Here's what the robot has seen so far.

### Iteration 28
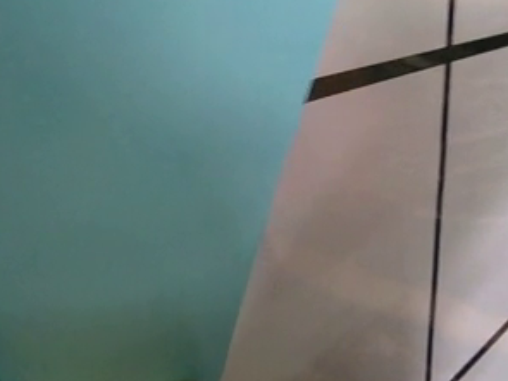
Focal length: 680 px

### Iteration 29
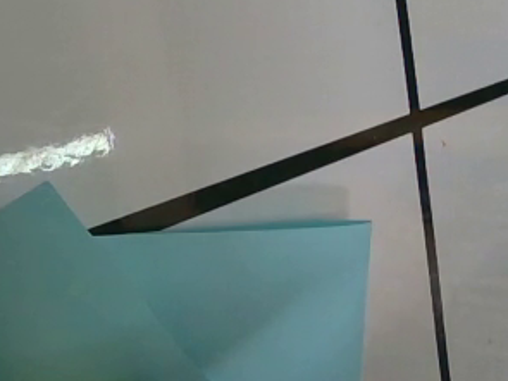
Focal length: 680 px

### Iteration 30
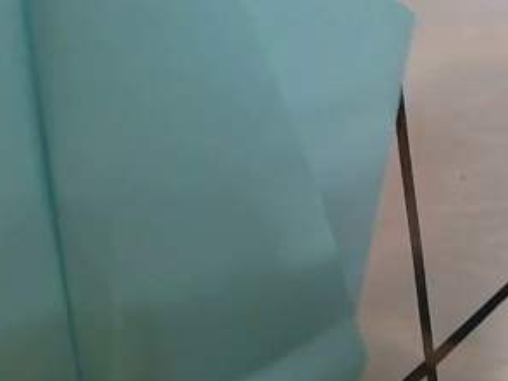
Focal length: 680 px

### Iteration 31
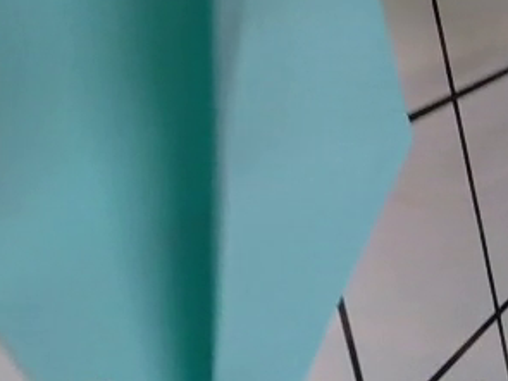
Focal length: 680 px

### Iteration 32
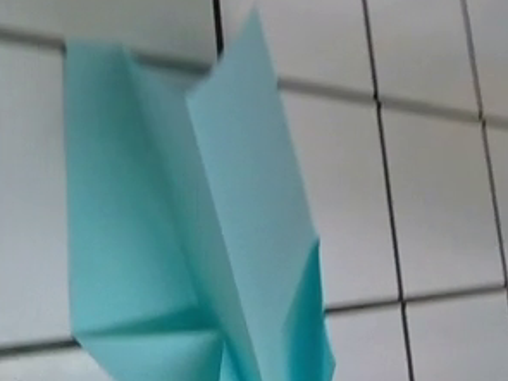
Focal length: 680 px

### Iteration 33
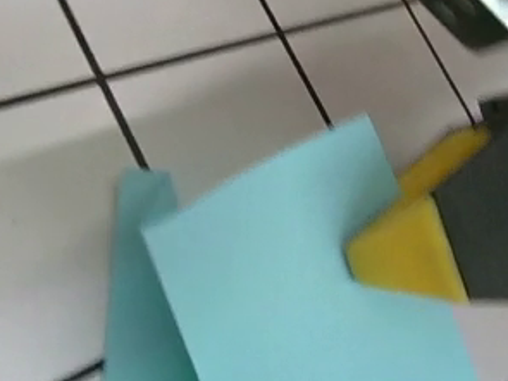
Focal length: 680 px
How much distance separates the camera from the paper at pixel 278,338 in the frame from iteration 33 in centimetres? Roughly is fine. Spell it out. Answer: Twenty-one centimetres.
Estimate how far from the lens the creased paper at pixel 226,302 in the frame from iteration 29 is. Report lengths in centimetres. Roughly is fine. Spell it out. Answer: Eleven centimetres.
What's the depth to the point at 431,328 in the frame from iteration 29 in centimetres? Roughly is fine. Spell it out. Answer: Sixteen centimetres.
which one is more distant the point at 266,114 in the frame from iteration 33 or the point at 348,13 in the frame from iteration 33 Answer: The point at 348,13 in the frame from iteration 33.
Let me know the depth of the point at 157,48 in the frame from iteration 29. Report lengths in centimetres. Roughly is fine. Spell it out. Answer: Ten centimetres.
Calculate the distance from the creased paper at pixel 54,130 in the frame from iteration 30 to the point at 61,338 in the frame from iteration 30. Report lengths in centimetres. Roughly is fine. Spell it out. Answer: Three centimetres.
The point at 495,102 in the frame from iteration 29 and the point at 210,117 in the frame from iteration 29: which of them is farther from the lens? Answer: The point at 495,102 in the frame from iteration 29.
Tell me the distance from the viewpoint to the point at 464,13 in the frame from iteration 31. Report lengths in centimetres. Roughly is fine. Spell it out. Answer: Thirty centimetres.
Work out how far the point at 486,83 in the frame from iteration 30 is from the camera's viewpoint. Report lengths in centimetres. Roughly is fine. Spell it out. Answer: Sixteen centimetres.
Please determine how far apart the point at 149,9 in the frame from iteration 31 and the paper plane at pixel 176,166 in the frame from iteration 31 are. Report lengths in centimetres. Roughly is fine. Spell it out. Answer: Four centimetres.
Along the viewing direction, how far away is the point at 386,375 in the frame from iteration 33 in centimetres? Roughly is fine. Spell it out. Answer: Twenty-three centimetres.
